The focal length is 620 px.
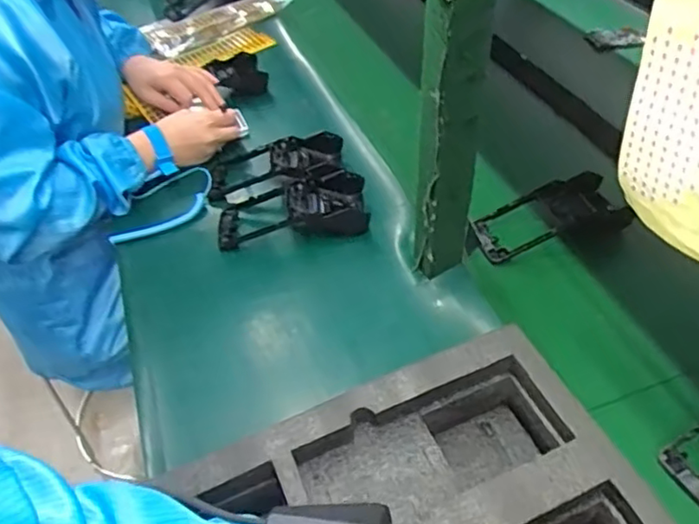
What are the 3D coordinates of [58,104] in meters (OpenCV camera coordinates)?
(-0.349, -0.189, 0.745)

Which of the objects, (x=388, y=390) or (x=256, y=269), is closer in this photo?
(x=388, y=390)

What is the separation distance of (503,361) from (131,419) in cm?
121.4

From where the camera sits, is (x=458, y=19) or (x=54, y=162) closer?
(x=458, y=19)

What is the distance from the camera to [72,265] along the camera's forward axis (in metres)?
0.90

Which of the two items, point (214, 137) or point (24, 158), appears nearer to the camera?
point (24, 158)

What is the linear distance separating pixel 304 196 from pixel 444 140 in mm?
255

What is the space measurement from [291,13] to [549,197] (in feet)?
2.31

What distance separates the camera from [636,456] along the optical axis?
1.790ft

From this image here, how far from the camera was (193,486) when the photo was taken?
444mm

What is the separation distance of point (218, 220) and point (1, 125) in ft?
0.85

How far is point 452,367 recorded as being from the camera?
486mm

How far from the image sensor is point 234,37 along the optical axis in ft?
3.78

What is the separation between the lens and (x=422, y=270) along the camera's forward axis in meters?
0.67

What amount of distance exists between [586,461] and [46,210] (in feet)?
2.07

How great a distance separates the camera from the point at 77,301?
0.92 meters

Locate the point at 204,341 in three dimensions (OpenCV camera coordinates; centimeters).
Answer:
(-15.5, 8.5, 66.6)

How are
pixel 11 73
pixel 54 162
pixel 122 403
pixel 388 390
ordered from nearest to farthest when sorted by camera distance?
pixel 388 390 < pixel 11 73 < pixel 54 162 < pixel 122 403

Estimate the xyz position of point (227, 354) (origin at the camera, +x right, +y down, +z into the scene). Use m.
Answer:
(-0.128, 0.097, 0.656)

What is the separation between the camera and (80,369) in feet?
3.31

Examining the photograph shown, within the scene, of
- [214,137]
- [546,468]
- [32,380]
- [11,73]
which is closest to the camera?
[546,468]

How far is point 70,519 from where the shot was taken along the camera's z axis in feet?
1.21

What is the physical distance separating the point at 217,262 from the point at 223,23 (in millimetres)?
636
